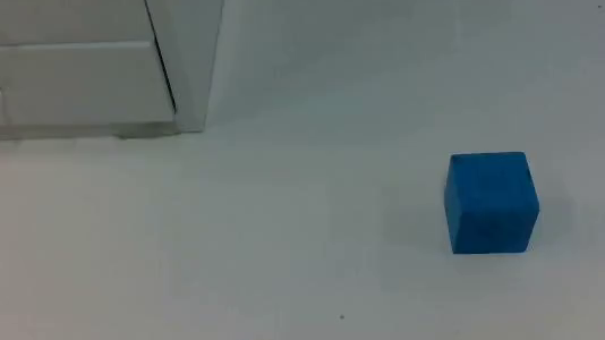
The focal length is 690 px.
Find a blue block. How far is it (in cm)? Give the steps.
Location: (491, 197)
Opposite edges: (490, 153), (493, 251)
Span in pixels = √((493 − 490)² + (251 − 153)²) = 98 px
Actual span ≈ 6.6 cm
Depth = focal length × actual span ÷ span in pixels = 690 × 6.6 ÷ 98 = 46.5 cm
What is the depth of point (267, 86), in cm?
60.0
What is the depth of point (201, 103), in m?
0.565
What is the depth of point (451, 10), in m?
0.654
